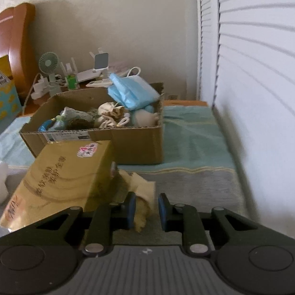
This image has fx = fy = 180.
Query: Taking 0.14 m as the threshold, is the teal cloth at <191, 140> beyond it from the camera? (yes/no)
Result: yes
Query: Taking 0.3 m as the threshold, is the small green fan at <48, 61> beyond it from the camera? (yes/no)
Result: yes
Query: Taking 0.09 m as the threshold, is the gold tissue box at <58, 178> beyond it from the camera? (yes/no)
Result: yes
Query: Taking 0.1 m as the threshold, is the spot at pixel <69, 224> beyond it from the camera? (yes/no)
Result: no
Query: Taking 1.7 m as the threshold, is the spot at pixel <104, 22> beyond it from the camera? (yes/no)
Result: no
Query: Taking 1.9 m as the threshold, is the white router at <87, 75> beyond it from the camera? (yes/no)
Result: no
